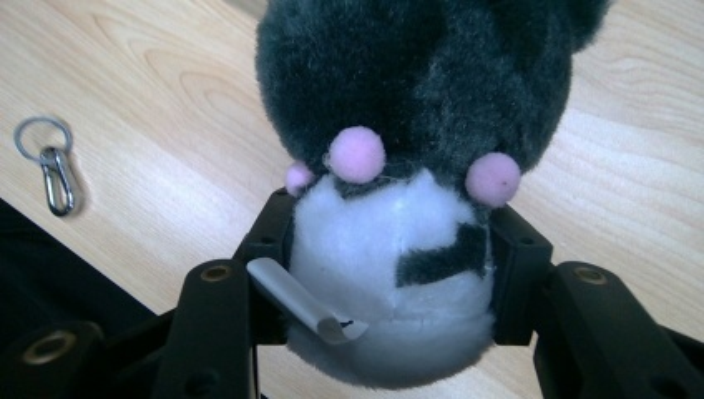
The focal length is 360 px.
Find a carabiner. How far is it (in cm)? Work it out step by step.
Position in the image: (60, 180)
Edges: (54, 149), (66, 215)
Span in the image = sqrt((66 - 54)^2 + (215 - 149)^2) = 67 px
True span ≈ 4.4 cm
Depth = focal length * true span / span in the image = 360 * 4.4 / 67 = 23.6 cm
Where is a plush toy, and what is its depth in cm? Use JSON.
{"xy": [414, 87], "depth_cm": 6.8}
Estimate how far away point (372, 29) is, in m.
0.07
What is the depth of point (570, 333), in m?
0.06
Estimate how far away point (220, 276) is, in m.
0.07
